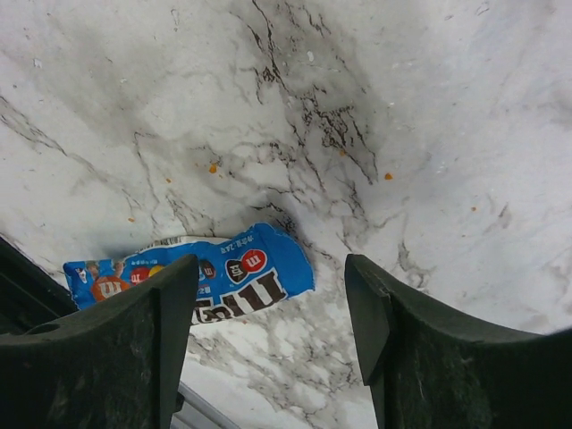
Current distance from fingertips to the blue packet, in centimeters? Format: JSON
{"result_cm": 3.1}
